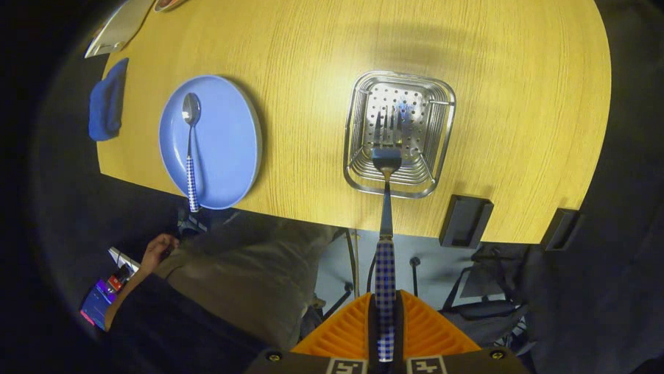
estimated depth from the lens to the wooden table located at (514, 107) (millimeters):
213
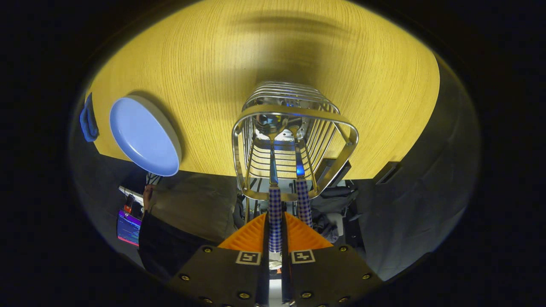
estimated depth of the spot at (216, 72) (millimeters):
133
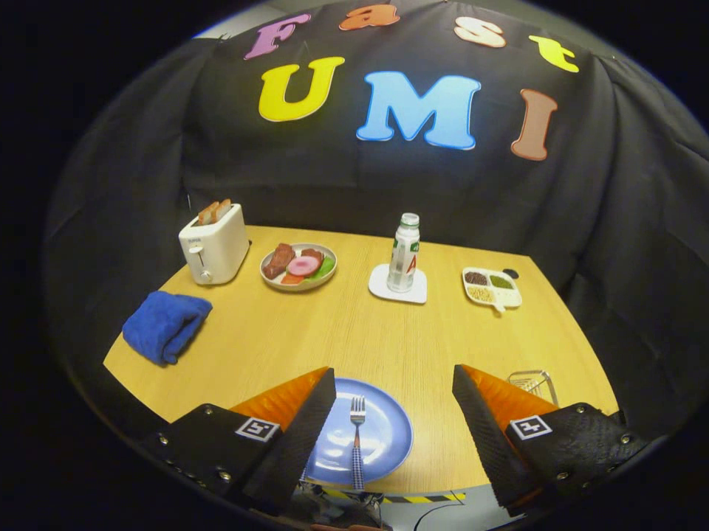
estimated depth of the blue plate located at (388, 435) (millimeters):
234
